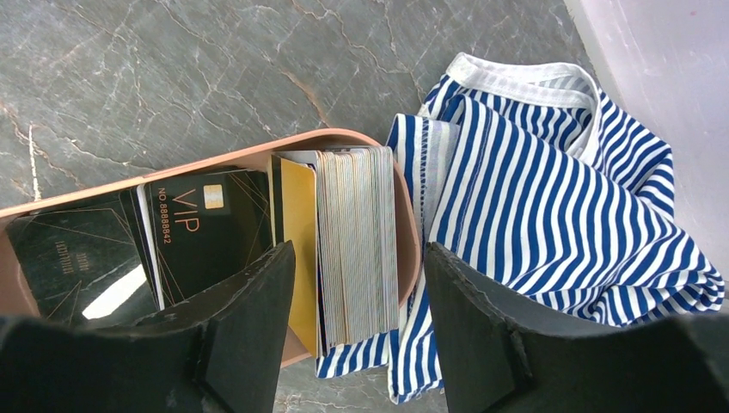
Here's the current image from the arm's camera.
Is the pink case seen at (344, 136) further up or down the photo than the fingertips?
up
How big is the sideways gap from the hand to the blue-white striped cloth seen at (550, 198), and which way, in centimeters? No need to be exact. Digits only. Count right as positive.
+11
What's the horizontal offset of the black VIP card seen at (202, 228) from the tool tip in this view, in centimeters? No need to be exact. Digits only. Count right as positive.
-7
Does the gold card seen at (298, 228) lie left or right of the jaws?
left
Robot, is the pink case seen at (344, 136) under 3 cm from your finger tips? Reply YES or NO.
NO
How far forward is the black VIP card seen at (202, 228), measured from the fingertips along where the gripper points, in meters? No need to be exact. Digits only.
0.02
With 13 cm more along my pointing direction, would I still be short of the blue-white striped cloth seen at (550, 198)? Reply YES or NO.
NO
